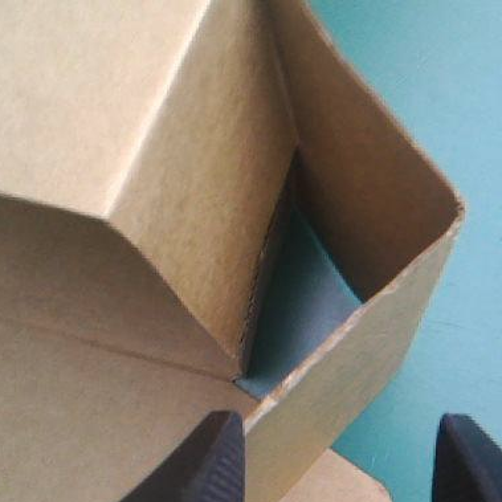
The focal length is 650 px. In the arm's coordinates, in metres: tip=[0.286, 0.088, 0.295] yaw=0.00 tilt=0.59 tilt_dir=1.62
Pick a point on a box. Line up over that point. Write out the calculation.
Box: pixel (113, 155)
Where the gripper would land: (343, 445)
Offset right in the picture ~ -0.055 m
Offset up in the picture ~ 0.067 m
Picture right, in the arm's axes = (cos(yaw), sin(yaw)) = (cos(0.00), sin(0.00)) = (1.000, 0.000)
Picture up, in the arm's axes = (-sin(yaw), cos(yaw)) = (0.000, 1.000)
Move = offset right * picture right + offset up * picture up = -0.055 * (1.000, 0.000) + 0.067 * (0.000, 1.000) = (-0.055, 0.067) m
New position = tip + move = (0.286, 0.088) + (-0.055, 0.067) = (0.231, 0.155) m
Length of the move = sqrt((-0.055)**2 + 0.067**2) = 0.087 m
Already lined up (within 0.02 m)? 0.087 >= 0.02, so no
